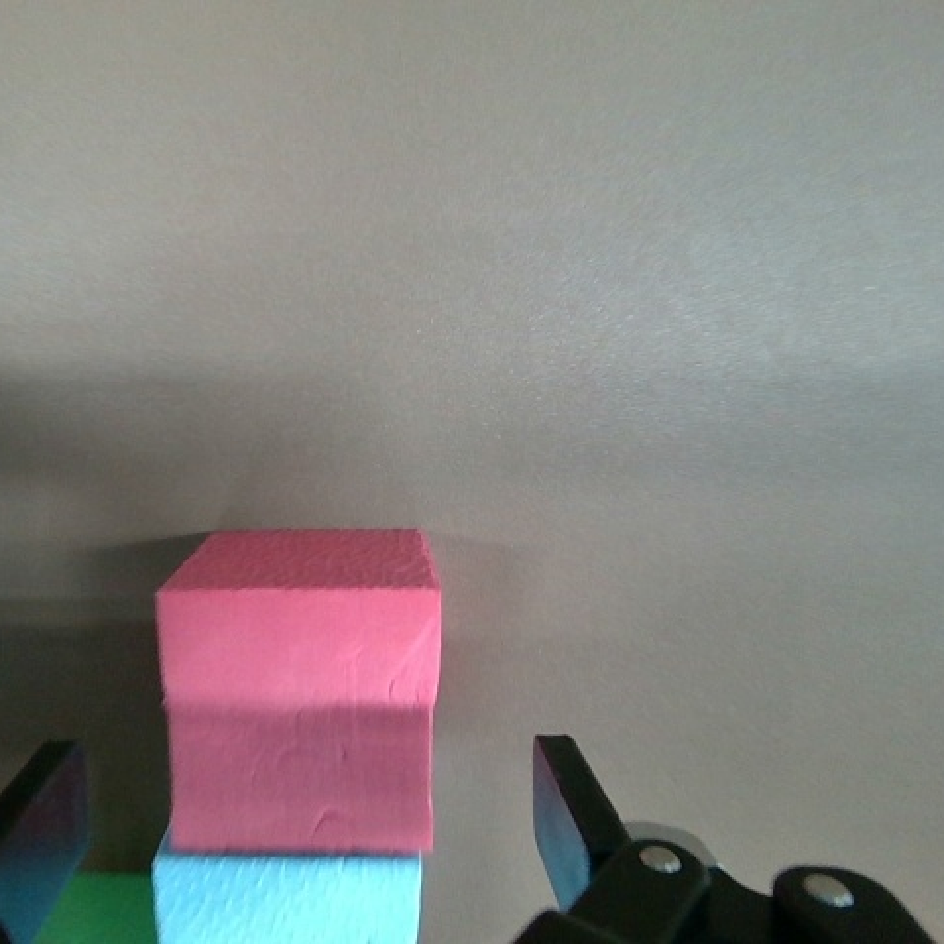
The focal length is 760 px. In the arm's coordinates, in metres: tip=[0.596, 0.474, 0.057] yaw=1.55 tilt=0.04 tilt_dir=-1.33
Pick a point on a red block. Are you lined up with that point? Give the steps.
Red block: at (297, 677)
Where the gripper would land: (310, 752)
Error right in the image ≈ -0.001 m
Error up in the image ≈ 0.020 m
Image right, in the arm's axes = (cos(yaw), sin(yaw)) = (cos(1.55), sin(1.55)) = (0.021, 1.000)
Image up, in the arm's axes = (-sin(yaw), cos(yaw)) = (-1.000, 0.021)
Move = error right × image right + error up × image up = -0.001 × (0.021, 1.000) + 0.020 × (-1.000, 0.021) = (-0.020, -0.001) m
Goal = tip + move = (0.596, 0.474) + (-0.020, -0.001) = (0.576, 0.473) m
Distance to move = √((-0.020)² + (-0.001)²) = 0.02002 m
Lined up (within 0.02 m)? 0.02002 ≥ 0.02, so no
